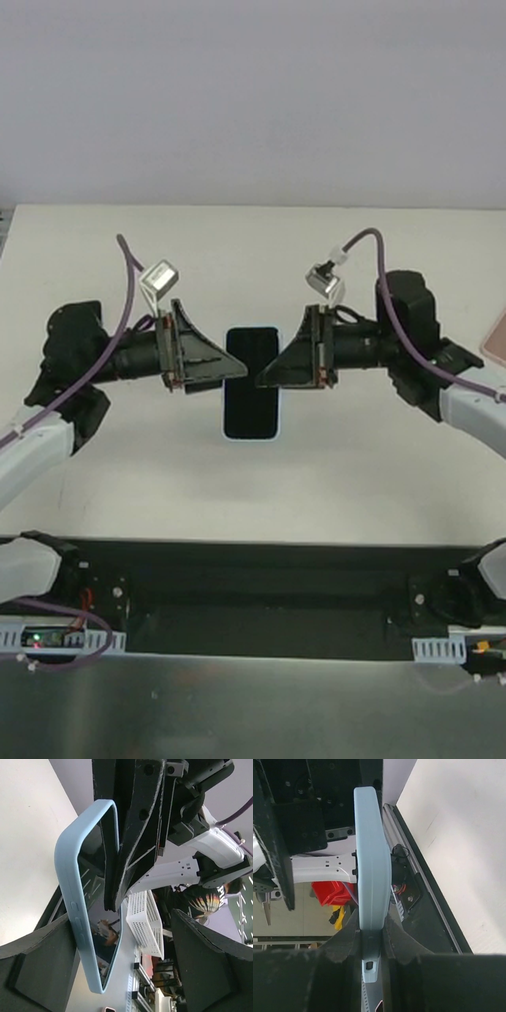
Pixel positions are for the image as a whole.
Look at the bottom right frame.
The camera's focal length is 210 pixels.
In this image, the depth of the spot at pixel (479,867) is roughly 0.356 meters.
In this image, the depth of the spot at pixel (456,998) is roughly 0.030 meters.
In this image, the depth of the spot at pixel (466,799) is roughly 0.399 meters.
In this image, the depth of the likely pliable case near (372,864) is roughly 0.079 meters.
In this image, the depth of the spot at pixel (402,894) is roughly 0.566 meters.
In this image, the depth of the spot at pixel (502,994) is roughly 0.030 meters.
